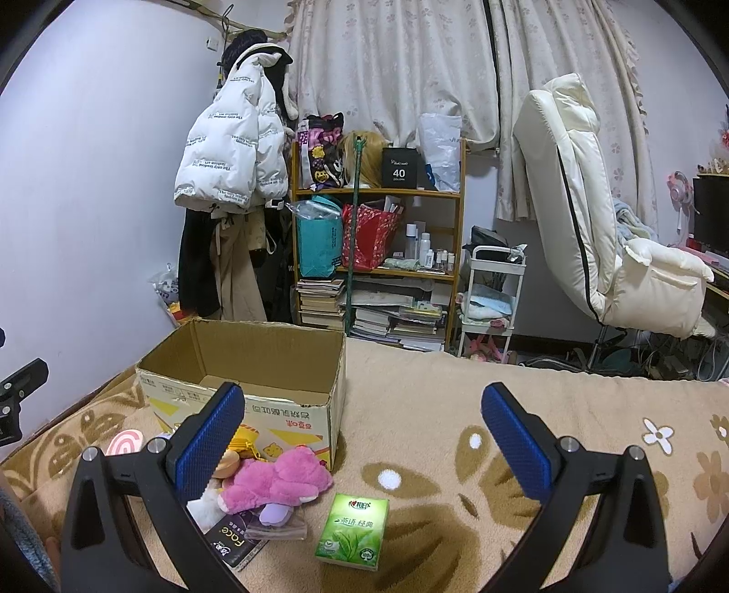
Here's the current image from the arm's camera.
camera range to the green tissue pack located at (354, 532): 187 mm.
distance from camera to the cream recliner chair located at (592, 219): 547 mm.
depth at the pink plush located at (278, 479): 221 mm.
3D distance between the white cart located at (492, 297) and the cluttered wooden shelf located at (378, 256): 485 mm.
